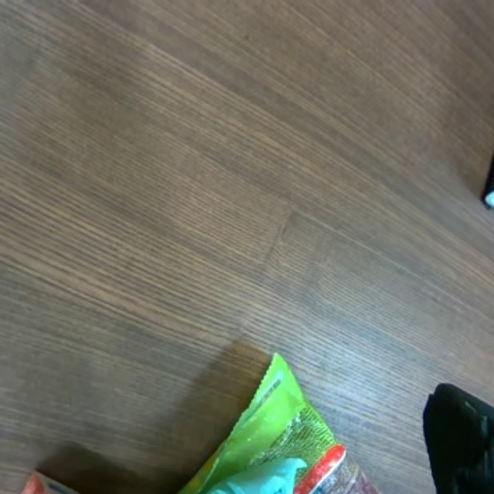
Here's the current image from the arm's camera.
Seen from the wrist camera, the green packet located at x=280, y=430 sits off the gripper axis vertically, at fourteen centimetres down.
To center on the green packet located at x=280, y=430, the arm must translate right.
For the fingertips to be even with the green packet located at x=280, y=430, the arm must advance twelve centimetres.
